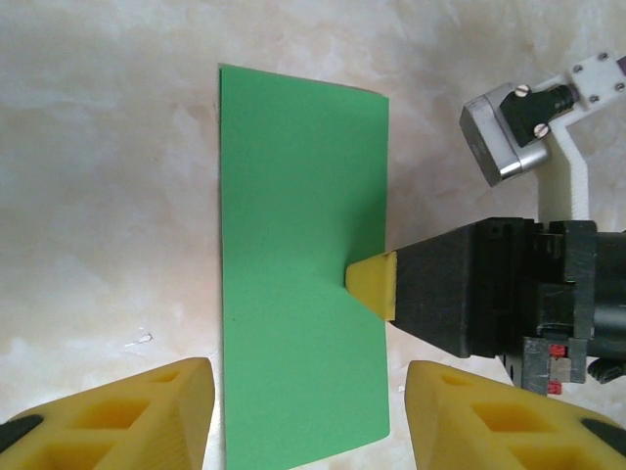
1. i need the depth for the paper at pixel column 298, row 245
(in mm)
199 millimetres.
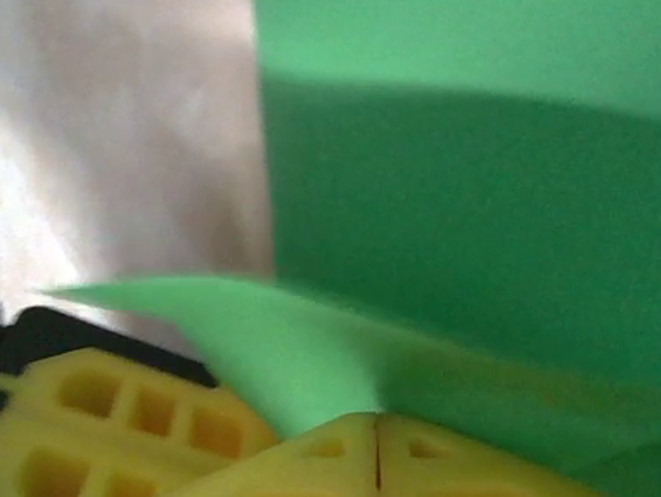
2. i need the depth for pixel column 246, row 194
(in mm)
126 millimetres.
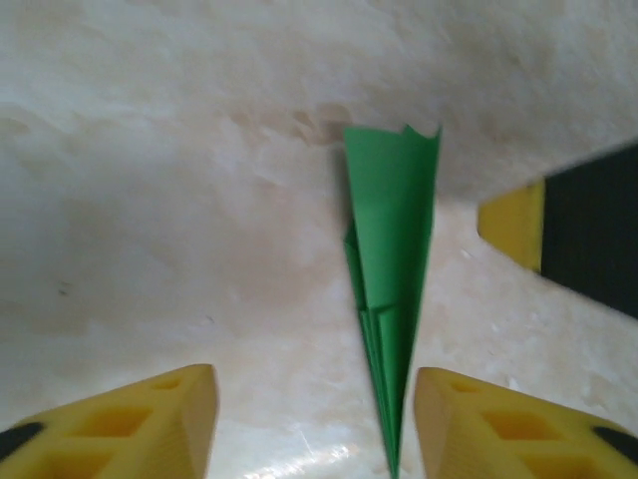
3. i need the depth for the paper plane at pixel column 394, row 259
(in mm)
227 millimetres.
